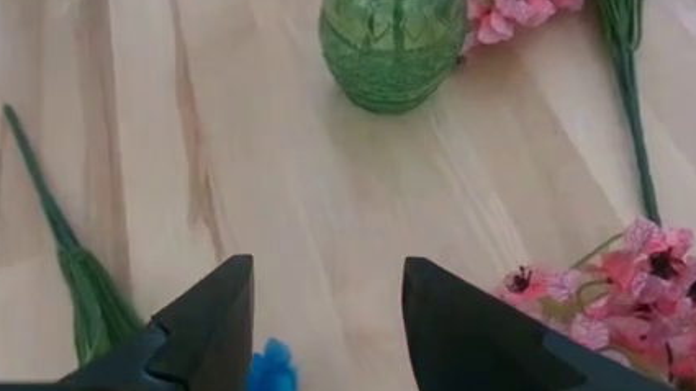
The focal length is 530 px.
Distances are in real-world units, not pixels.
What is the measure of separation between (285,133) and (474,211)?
10.7 cm

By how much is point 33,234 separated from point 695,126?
346 millimetres

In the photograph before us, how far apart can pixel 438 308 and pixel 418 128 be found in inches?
8.28

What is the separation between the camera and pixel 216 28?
0.329 meters

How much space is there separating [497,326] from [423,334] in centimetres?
2.1

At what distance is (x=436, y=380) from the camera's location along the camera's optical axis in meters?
0.091

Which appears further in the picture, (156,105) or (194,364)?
(156,105)

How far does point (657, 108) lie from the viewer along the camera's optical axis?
295mm

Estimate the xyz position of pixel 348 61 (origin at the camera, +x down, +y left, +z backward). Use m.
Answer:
(-0.063, 0.001, -0.250)

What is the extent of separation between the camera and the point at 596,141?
0.285 metres

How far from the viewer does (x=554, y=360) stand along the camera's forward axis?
0.068 metres

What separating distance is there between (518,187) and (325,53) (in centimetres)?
11.7

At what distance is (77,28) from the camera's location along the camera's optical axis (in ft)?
1.091

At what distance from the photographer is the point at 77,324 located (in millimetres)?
224

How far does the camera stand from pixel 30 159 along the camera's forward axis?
283 millimetres

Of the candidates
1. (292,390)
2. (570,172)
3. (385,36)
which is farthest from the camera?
(570,172)

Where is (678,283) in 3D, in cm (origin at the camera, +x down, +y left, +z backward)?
(3.1, -11.6, -20.2)

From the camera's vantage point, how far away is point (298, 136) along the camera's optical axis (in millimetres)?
289

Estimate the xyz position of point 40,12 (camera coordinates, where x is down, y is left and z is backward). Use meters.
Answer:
(-0.128, 0.214, -0.340)

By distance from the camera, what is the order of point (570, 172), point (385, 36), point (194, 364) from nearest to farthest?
point (194, 364)
point (385, 36)
point (570, 172)

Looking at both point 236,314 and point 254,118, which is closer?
point 236,314

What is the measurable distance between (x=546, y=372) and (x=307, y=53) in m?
0.278

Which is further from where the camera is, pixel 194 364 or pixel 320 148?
pixel 320 148
